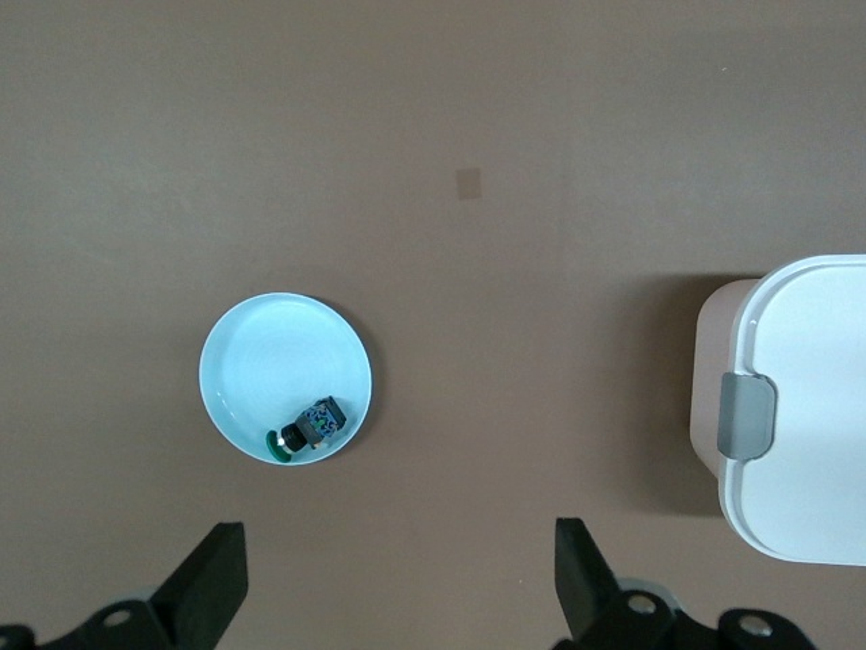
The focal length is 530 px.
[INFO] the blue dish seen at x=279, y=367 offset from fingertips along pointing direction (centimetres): 40.0
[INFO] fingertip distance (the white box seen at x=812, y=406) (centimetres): 35.8
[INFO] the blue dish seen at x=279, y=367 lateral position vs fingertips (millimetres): left by 160
